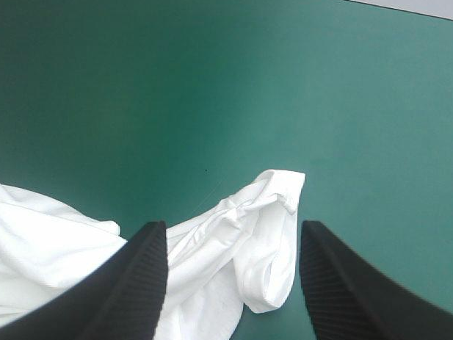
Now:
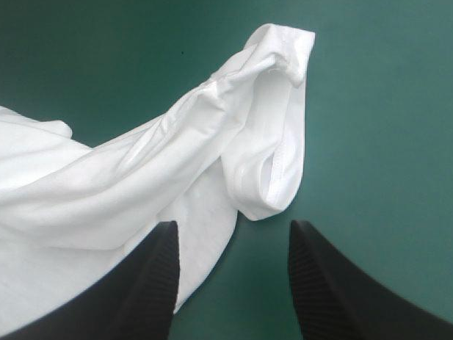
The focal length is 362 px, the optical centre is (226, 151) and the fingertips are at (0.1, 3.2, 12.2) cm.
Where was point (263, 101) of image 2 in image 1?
[266, 217]
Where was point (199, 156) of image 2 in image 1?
[218, 260]
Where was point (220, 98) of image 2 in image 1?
[237, 220]
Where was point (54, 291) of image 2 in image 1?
out of view
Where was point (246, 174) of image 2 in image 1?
[253, 276]
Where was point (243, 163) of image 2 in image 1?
[250, 266]
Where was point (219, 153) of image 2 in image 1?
[232, 256]
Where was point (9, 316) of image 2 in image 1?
out of view
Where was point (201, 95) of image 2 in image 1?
[224, 218]
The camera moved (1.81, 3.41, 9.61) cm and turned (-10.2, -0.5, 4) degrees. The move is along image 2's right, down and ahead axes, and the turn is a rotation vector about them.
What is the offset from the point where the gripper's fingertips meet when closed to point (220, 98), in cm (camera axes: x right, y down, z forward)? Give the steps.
In image 1: (237, 220)
Lens distortion: small
With the camera's turn undone = (237, 220) rotated by (10.2, 0.5, -4) degrees = (242, 154)
Parallax in y = 154 - 98 = 56 px
Pixels from centre = 154 - 151 = 3 px
Depth = (focal length * move down - pixels from centre * move ahead) / parallax = (362 * 3.41 - 3 * 9.61) / 56 = (1234.42 - 28.83) / 56 = 1205.59 / 56 = 21.5 cm
Right of the camera = (x - centre x) * depth / focal length = (220 - 226) * 21.5 / 362 = -0.4 cm
Down from the camera = (y - centre y) * depth / focal length = (98 - 151) * 21.5 / 362 = -3.1 cm
Offset = (right, down, depth) - fingertips = (-0.4, -3.1, 21.5) - (0.1, 3.2, 12.2) = (-0.5, -6.3, 9.3) cm
Between the fingers? no
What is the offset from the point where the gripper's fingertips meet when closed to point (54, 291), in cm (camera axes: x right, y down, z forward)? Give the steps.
In image 1: out of view, so can't triangulate
Depth by eye ~ 24.5 cm
Right of the camera ~ -11.5 cm
Down from the camera ~ 9.4 cm
Offset = (right, down, depth) - fingertips = (-11.5, 9.4, 24.5) - (0.1, 3.2, 12.2) = (-11.6, 6.2, 12.3) cm
Between the fingers? no
